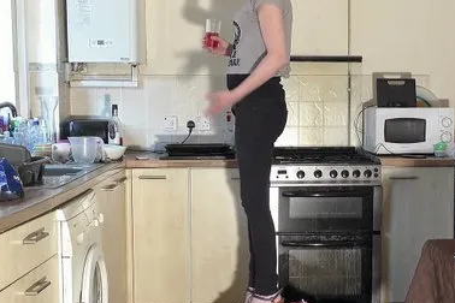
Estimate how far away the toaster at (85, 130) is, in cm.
391.6
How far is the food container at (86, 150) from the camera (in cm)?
329.7
